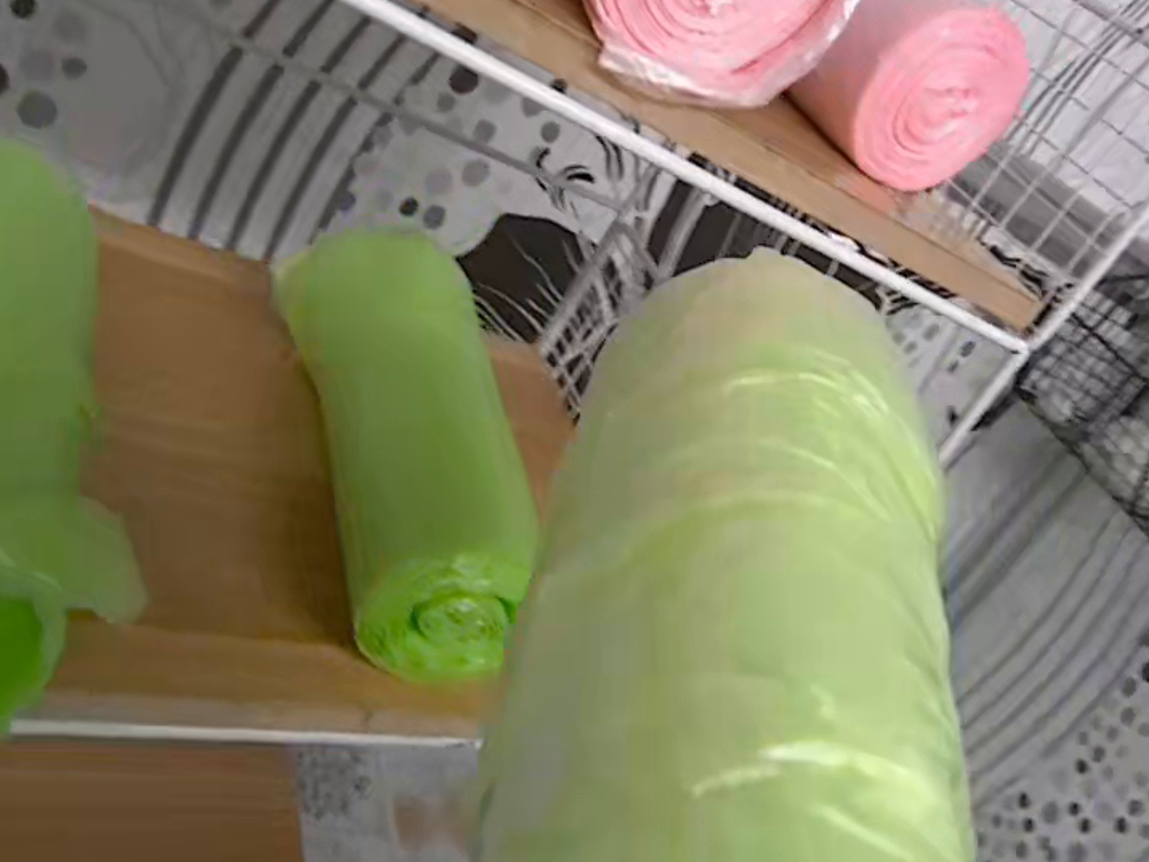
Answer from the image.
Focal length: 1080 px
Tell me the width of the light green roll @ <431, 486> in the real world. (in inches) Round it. I'd estimate 2 in.
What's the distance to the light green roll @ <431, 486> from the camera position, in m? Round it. It's roughly 0.28 m from the lens.
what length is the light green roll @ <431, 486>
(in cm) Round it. Approximately 14 cm.
